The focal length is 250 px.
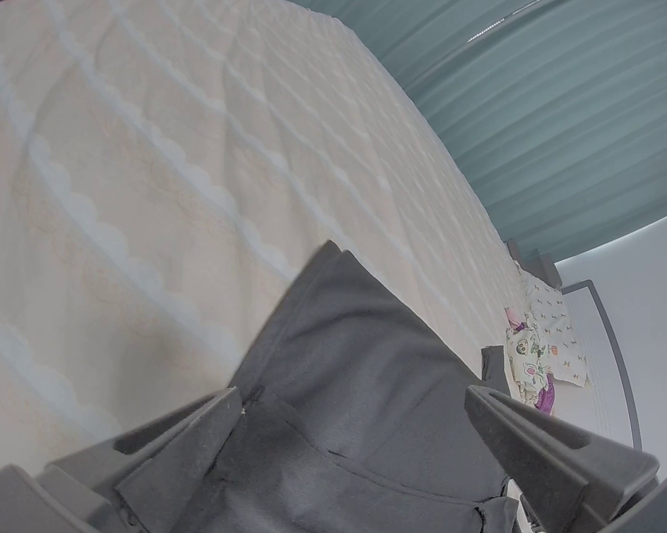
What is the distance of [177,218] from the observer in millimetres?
146

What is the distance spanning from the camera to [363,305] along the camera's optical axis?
22.6cm

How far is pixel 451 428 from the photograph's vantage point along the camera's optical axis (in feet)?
0.85

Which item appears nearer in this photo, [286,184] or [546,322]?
[286,184]

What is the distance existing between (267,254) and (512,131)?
5.314ft

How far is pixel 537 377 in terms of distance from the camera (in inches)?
21.60

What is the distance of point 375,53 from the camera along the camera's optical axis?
110.2 cm

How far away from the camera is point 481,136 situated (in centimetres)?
120.9

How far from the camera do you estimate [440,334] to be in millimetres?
325

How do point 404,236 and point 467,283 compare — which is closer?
point 404,236

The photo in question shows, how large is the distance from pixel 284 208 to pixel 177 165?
0.09m

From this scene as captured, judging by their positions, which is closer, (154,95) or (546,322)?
(154,95)

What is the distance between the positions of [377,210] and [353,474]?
294 mm

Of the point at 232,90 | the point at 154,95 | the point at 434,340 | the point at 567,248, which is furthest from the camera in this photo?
the point at 567,248

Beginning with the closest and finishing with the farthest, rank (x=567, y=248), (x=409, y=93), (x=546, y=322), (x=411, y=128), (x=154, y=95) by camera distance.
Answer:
(x=154, y=95) → (x=411, y=128) → (x=546, y=322) → (x=409, y=93) → (x=567, y=248)

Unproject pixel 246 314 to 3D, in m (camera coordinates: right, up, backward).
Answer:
(-0.058, -0.032, -0.159)

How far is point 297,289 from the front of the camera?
0.19 meters

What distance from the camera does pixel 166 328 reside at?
0.12 meters

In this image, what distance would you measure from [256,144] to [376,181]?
0.634 ft

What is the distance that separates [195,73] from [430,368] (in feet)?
1.38

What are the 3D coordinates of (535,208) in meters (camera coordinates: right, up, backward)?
(1.375, 0.409, -1.346)

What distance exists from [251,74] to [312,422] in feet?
1.22

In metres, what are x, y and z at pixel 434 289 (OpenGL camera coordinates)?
(0.153, -0.036, -0.357)
